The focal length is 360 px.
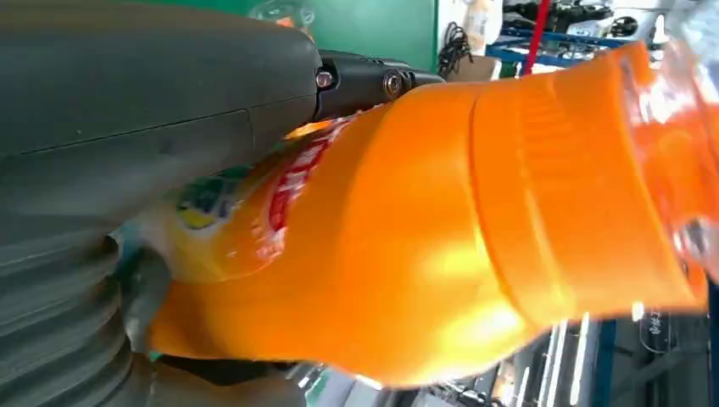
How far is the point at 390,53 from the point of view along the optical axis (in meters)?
0.60
